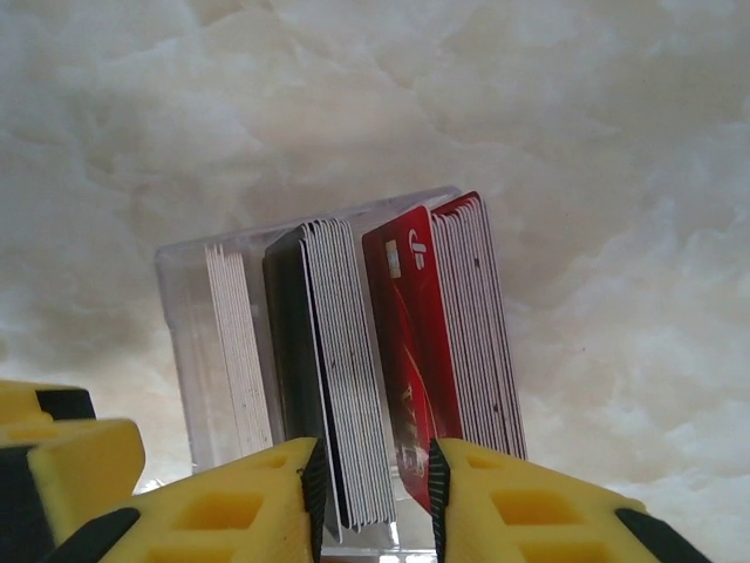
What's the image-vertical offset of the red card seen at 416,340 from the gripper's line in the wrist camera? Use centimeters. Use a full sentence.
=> The vertical component of the red card seen at 416,340's offset from the gripper axis, in the wrist image, is 0.5cm up.
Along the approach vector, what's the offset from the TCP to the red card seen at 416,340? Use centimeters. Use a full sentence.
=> Ignoring sideways offset, the red card seen at 416,340 is ahead of the fingertips along the gripper's pointing direction by 3.8cm.
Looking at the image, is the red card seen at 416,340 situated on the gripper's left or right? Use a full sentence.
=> In this image, the red card seen at 416,340 sits on the gripper's right.
